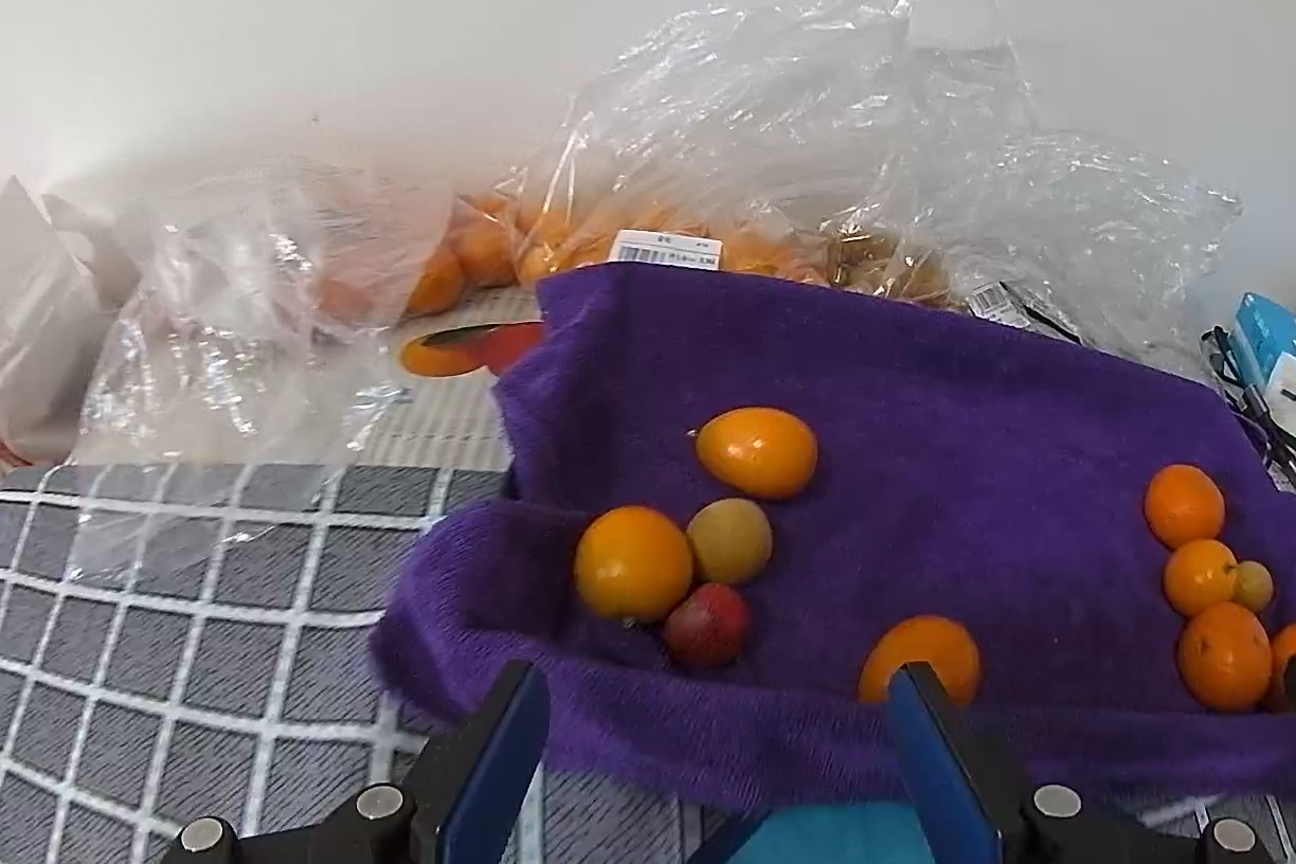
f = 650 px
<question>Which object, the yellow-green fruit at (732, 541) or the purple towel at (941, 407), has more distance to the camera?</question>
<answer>purple towel</answer>
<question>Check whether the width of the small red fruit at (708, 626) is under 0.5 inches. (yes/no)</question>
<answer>No</answer>
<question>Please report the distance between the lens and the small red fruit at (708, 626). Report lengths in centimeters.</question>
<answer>17</answer>
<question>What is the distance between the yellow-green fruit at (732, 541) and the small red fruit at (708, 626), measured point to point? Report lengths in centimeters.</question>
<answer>3</answer>
